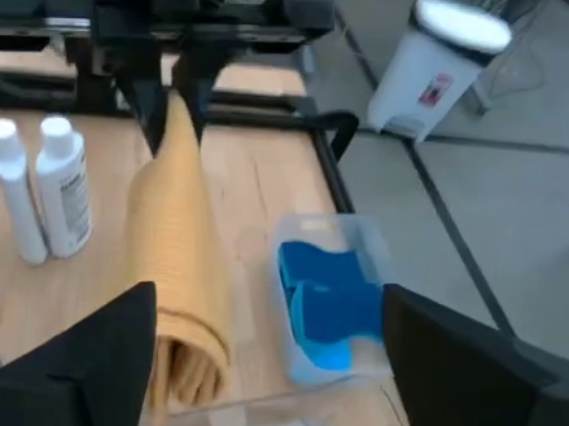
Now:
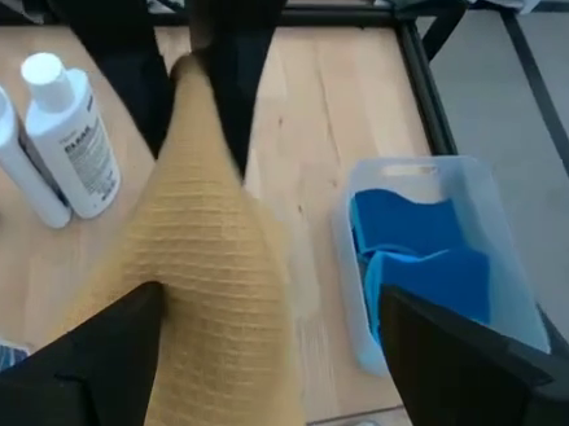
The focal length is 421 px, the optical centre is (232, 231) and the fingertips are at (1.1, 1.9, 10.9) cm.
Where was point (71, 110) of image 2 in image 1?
[70, 159]
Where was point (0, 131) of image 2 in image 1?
[15, 170]
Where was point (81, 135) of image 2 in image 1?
[73, 179]
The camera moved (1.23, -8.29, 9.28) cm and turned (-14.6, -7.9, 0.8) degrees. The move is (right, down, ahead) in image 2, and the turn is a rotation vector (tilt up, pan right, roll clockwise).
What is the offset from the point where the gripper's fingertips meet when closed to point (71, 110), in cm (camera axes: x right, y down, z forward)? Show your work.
Match in image 1: (70, 159)
Lens distortion: small
Without the rotation = (70, 159) rotated by (14.6, 7.9, -0.8) degrees = (122, 49)
Parallax in y = 49 - 110 = -61 px
Pixels from centre = 49 - 231 = -182 px
Depth = (focal length × move down - pixels from centre × move ahead) / parallax = (421 × (-8.29) - (-182) × 9.28) / (-61) = (-3490.09 - (-1688.96)) / (-61) = -1801.13 / (-61) = 29.5 cm
Right of the camera = (x - centre x) × depth / focal length = (71 - 232) × 29.5 / 421 = -11.3 cm
Down from the camera = (y - centre y) × depth / focal length = (110 - 231) × 29.5 / 421 = -8.5 cm
Offset = (right, down, depth) - fingertips = (-11.3, -8.5, 29.5) - (1.1, 1.9, 10.9) = (-12.4, -10.4, 18.6) cm
Is that point where the fingertips would close? no
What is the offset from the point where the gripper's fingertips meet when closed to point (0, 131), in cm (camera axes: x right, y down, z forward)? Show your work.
Match in image 1: (15, 170)
Lens distortion: small
Without the rotation = (15, 170) rotated by (14.6, 7.9, -0.8) degrees = (71, 64)
Parallax in x = 71 - 0 = 71 px
Pixels from centre = 71 - 232 = -161 px
Depth = (focal length × move right - pixels from centre × move ahead) / parallax = (421 × 1.23 - (-161) × 9.28) / 71 = (517.83 - (-1494.08)) / 71 = 2011.91 / 71 = 28.3 cm
Right of the camera ≈ -15.8 cm
Down from the camera ≈ -6.8 cm
Offset = (right, down, depth) - fingertips = (-15.8, -6.8, 28.3) - (1.1, 1.9, 10.9) = (-16.9, -8.7, 17.4) cm
Is that point where the fingertips would close? no
